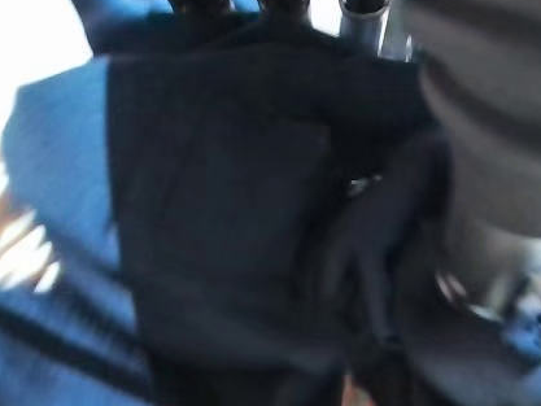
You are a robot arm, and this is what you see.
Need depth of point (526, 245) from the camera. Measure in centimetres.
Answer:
6.7 cm
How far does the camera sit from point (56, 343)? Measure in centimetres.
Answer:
10.4 cm
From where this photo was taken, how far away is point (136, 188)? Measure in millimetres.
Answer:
109 mm
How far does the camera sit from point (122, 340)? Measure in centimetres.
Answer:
10.4 cm
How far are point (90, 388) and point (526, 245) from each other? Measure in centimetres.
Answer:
9.9 cm
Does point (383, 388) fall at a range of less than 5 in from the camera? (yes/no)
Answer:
yes
